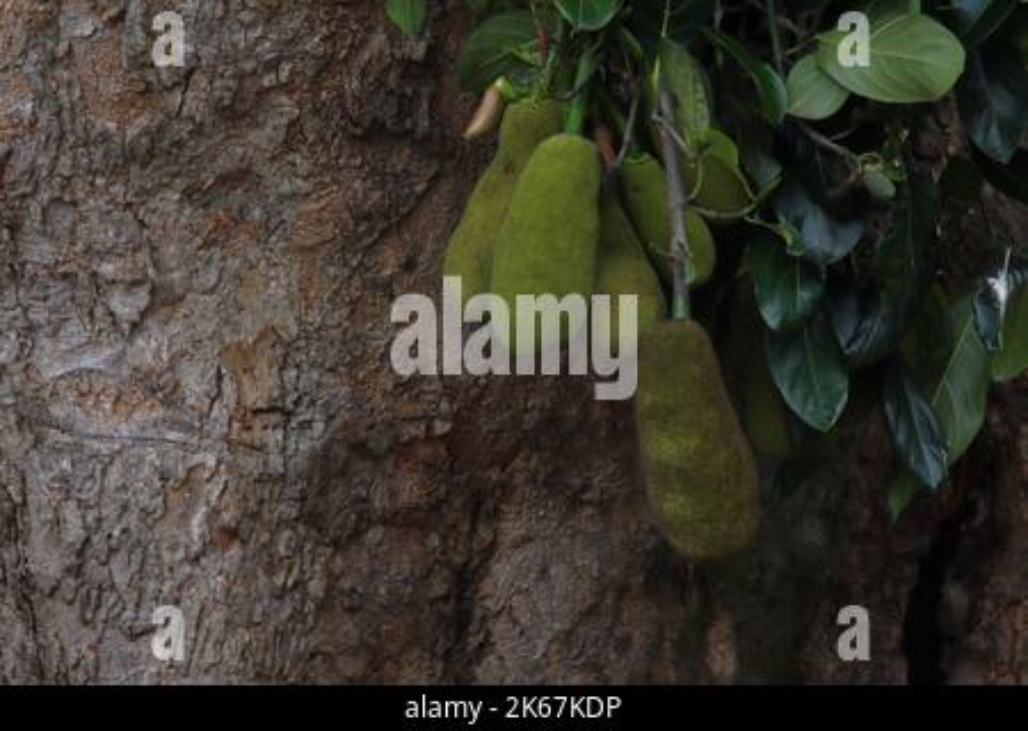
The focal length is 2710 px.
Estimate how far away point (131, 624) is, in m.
2.593
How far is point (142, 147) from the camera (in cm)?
254.0
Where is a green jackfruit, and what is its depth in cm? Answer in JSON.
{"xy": [693, 444], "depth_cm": 221.7}
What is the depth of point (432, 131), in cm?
261.6
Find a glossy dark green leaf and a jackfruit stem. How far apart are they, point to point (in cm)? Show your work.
Glossy dark green leaf: at (894, 277), depth ≈ 247.8 cm
Jackfruit stem: at (677, 213), depth ≈ 226.4 cm
Difference across the image ≈ 21.6 cm
Depth difference = 247.8 − 226.4 = 21.4 cm
Total distance = √(difference across the image² + depth difference²) = √(21.6² + 21.4²) = 30.4 cm
